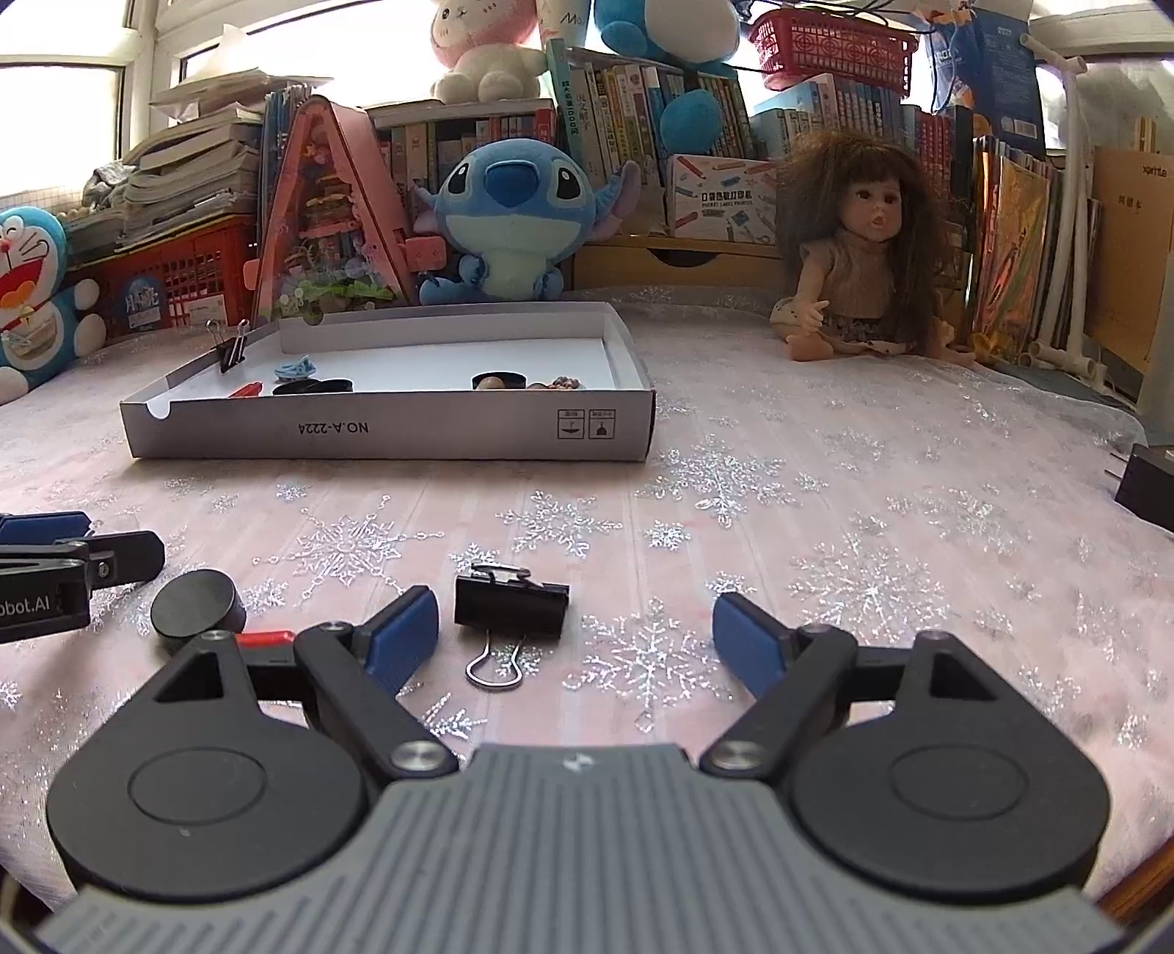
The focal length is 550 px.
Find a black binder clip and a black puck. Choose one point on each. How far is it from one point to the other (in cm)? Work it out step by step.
Black binder clip: at (519, 607), depth ≈ 15.3 cm
Black puck: at (202, 601), depth ≈ 14.1 cm
Offset in the image plane ≈ 10.4 cm
Depth offset = 15.3 − 14.1 = 1.2 cm
Straight-line distance = √(offset in the image plane² + depth offset²) = √(10.4² + 1.2²) = 10.5 cm
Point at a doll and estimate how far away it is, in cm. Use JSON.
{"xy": [862, 236], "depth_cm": 43.7}
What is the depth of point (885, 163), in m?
0.392
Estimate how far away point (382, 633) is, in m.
0.102
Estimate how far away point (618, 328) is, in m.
0.386
